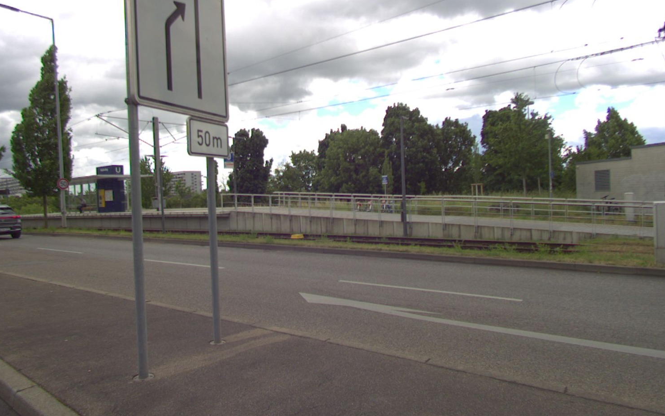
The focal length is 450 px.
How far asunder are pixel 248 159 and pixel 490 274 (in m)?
53.3

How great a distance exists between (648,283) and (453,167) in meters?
40.1

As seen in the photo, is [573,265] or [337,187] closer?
[573,265]

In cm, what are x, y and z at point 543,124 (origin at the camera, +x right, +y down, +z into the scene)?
(1394, -539, 3105)

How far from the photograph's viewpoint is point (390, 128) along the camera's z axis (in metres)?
43.7

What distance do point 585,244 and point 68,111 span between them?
2651 cm

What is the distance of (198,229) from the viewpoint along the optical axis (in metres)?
25.2

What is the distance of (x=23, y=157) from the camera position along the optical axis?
2353 cm

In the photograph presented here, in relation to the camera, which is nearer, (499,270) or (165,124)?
(499,270)

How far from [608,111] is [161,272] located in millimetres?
46057

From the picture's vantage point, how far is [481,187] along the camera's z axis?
43626 millimetres

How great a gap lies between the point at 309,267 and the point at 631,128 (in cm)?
4290

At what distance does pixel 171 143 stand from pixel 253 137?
2577 centimetres

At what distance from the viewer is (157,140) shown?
2999 cm

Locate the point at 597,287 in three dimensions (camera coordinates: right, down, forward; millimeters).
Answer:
(4188, 1220, 7581)

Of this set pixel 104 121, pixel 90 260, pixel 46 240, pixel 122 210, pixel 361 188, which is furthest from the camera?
pixel 361 188

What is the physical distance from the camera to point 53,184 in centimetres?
2416

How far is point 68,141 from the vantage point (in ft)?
83.7

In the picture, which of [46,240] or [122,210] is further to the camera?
[122,210]

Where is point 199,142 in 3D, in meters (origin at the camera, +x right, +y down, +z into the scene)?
(-1.19, -0.57, 3.90)

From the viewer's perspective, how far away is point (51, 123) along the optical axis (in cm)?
2388

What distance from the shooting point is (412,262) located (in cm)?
1053

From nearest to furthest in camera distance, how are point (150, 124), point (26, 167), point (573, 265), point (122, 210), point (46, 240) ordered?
point (573, 265) → point (46, 240) → point (26, 167) → point (150, 124) → point (122, 210)
